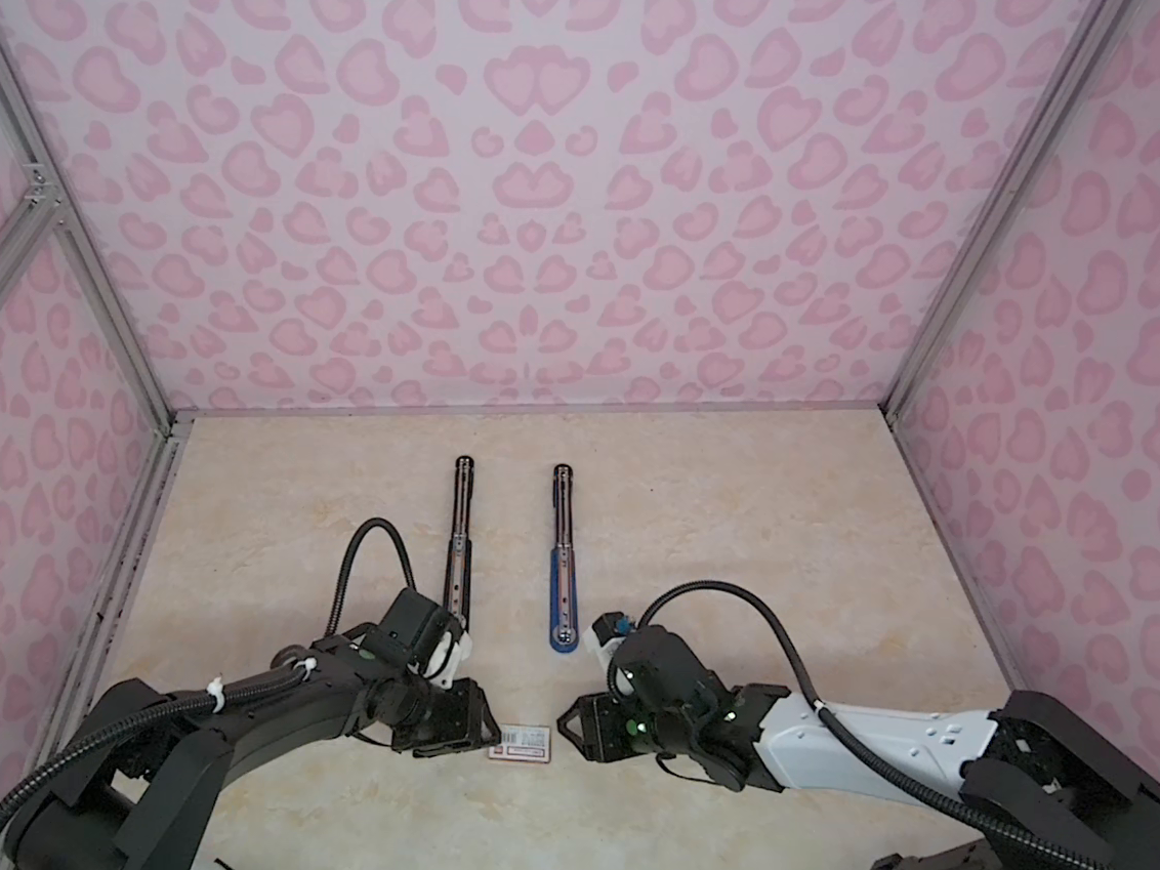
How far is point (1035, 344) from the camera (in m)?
0.97
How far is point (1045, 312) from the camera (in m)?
0.96
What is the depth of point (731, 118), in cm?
92.1
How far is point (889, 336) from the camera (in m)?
1.17
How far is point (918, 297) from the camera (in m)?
1.12
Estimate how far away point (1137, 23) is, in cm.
79.9
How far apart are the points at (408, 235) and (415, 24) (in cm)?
25.6
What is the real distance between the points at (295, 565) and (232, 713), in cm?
54.5
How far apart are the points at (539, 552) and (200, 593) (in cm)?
45.7
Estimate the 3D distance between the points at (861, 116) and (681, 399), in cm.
47.3
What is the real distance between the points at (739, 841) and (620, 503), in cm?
46.2
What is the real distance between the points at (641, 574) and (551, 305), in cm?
40.7
